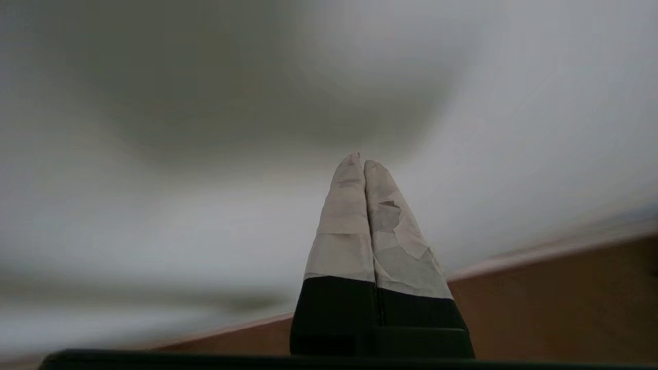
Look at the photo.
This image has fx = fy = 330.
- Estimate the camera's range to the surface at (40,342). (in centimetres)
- 38.2 centimeters.
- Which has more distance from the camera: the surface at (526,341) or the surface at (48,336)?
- The surface at (526,341).
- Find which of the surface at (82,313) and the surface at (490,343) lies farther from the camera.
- The surface at (490,343).
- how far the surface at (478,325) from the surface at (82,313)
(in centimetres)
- 103.5 centimeters.
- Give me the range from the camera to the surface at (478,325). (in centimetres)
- 101.6 centimeters.
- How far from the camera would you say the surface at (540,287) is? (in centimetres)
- 113.1 centimeters.
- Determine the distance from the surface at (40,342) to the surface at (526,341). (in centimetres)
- 119.1 centimeters.
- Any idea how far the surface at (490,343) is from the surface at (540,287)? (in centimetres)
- 29.2 centimeters.
